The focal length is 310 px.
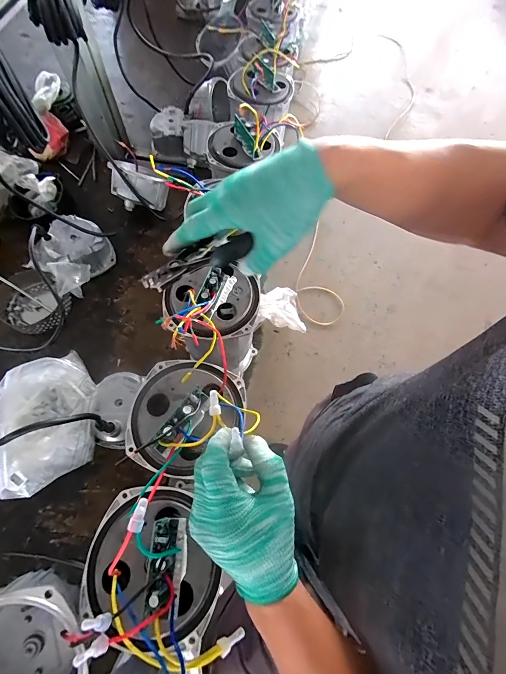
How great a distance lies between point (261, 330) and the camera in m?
1.532

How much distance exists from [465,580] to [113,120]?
103.1 cm

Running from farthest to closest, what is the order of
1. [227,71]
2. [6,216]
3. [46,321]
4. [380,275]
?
[380,275]
[227,71]
[6,216]
[46,321]

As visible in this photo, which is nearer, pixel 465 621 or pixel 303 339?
pixel 465 621

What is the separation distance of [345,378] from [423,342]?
472mm

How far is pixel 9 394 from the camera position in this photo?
1.655 ft

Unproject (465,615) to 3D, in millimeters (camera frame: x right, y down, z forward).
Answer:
(124, 163, 179)

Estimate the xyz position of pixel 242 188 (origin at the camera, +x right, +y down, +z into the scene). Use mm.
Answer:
(-10, -132, 272)

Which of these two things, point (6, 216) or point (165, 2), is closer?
point (6, 216)

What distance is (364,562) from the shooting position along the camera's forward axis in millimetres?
269

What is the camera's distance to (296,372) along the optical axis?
1.509 m

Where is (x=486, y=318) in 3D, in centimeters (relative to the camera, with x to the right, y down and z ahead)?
(119.2, -9.2, 156.4)

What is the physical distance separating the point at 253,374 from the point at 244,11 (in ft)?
4.049

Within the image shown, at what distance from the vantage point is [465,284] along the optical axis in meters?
1.576

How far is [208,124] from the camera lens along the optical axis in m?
0.721

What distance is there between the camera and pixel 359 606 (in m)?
0.256

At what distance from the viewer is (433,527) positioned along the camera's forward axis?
0.220m

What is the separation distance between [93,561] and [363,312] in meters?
1.597

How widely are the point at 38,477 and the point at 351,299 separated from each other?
5.121 feet

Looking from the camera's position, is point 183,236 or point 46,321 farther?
point 46,321

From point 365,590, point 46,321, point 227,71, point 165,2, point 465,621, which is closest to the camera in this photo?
point 465,621

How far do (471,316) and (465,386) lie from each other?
1.666 metres

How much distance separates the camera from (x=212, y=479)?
0.253 meters
